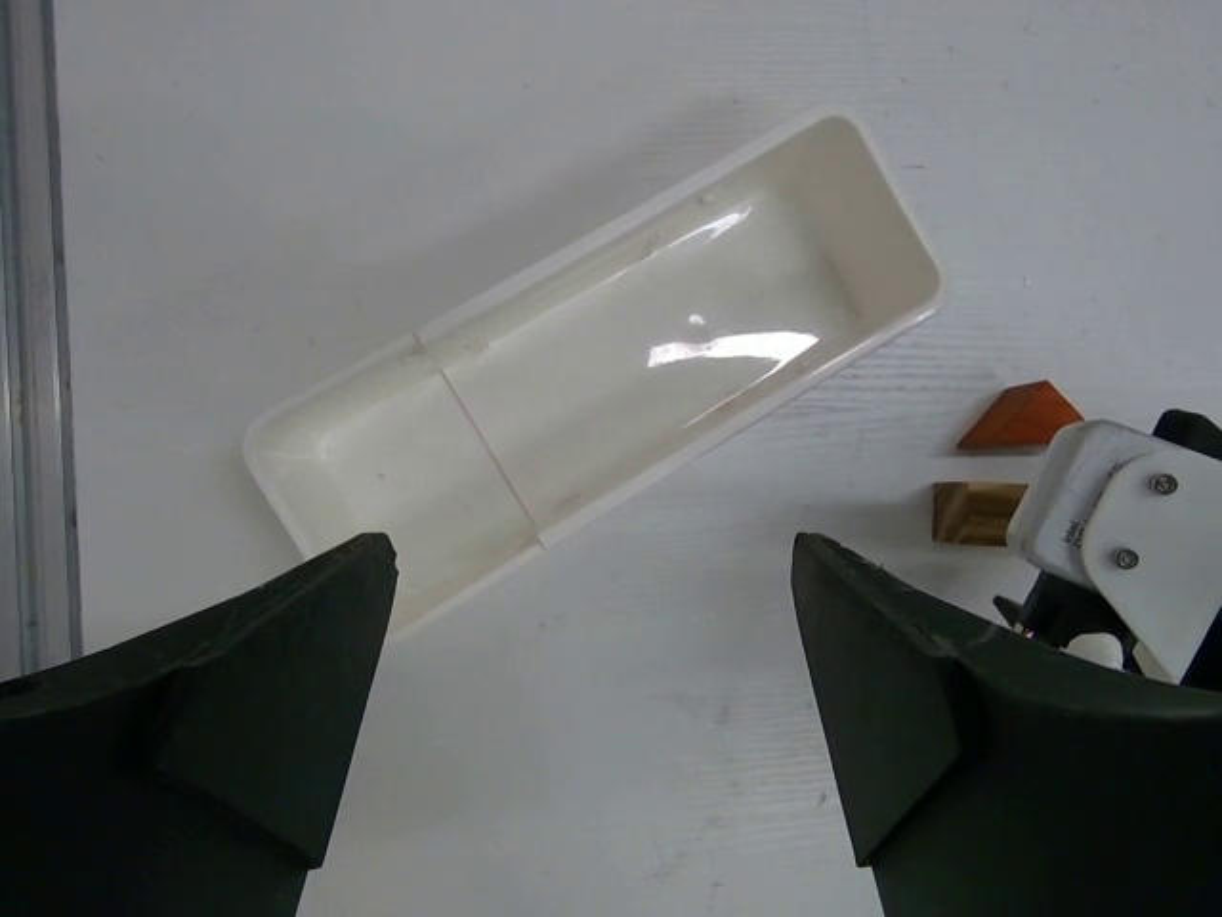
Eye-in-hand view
real length of the long white plastic tray, in cm? Round it. Reply in plain English.
Roughly 28cm at its longest.
Width of the long white plastic tray greater than 7cm? Write 1 for yes and 0 for no.
1
Estimate the camera's range to the triangle. Give it in cm. Round it. Reply in plain English.
Roughly 35cm from the viewpoint.
